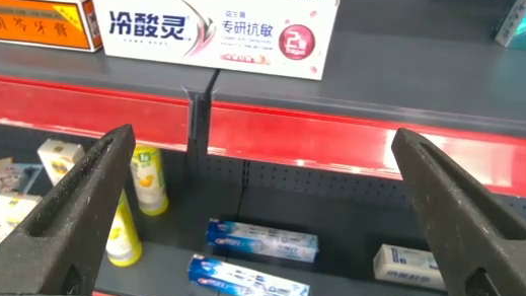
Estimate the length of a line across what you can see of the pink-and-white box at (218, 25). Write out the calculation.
Physical span ≈ 19.7 cm
Opposite edges: (96, 18), (331, 33)
Span in pixels = √((331 - 96)² + (33 - 18)²) = 235 px
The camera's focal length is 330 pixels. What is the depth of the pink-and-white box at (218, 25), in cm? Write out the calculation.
Depth = focal length × physical span / span in pixels = 330 × 19.7 / 235 = 27.7 cm
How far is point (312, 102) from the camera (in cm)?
25.0
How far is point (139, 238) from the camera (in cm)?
66.1
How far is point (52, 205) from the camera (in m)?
0.086
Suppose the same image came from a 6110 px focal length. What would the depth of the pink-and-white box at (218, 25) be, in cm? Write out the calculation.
Depth = focal length × physical span / span in pixels = 6110 × 19.7 / 235 = 512.2 cm
